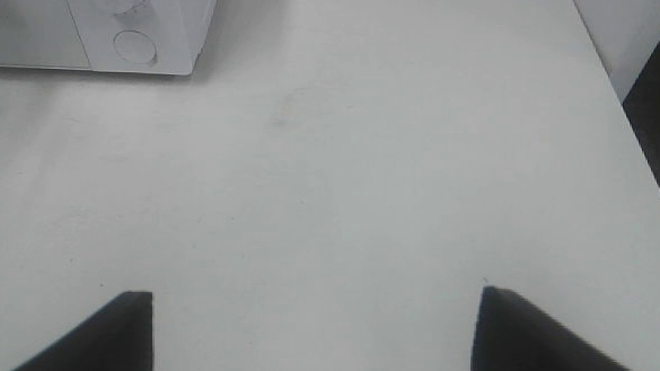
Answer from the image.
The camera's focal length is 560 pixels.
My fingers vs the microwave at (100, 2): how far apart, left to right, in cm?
Left by 15.9 centimetres.

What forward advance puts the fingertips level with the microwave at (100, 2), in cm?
36.6 centimetres.

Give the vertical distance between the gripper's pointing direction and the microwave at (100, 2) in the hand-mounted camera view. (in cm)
Up by 4.6 centimetres.

